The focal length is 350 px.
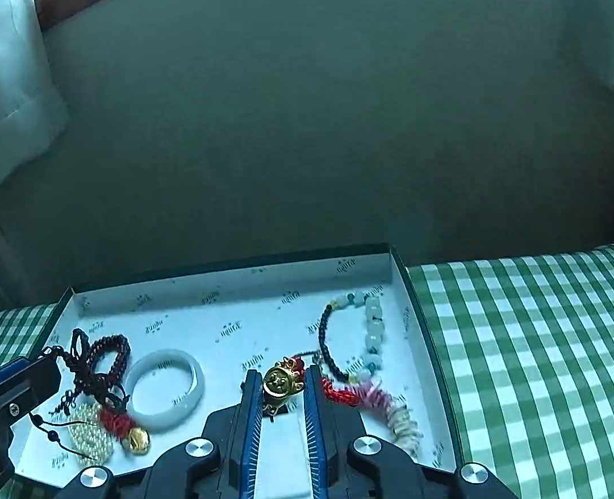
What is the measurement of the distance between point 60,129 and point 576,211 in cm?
87.8

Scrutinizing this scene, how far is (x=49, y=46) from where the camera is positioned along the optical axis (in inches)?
13.79

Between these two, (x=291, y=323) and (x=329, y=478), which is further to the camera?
(x=291, y=323)

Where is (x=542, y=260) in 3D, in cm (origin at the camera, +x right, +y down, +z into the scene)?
(24.7, 0.3, 30.4)

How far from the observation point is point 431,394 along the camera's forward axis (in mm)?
192

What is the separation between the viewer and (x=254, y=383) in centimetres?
10.4

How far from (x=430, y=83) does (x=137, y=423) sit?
0.512m

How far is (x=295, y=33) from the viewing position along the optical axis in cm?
39.2

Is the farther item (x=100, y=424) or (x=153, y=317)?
(x=153, y=317)

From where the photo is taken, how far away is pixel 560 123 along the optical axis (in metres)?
0.429

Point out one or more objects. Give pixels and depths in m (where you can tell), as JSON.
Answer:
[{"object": "gold charm", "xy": [280, 382], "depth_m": 0.121}, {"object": "white bangle", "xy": [166, 388]}, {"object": "gold bell", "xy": [136, 440], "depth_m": 0.191}]

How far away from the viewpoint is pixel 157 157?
0.489 m

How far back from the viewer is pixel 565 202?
1.669 feet

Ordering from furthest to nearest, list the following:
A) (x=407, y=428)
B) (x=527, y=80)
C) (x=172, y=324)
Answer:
(x=527, y=80) → (x=172, y=324) → (x=407, y=428)

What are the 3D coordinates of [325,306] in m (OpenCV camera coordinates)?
(0.015, 0.047, 0.288)

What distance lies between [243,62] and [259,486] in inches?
18.30

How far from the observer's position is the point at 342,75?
1.398 ft

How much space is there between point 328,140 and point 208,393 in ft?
1.238
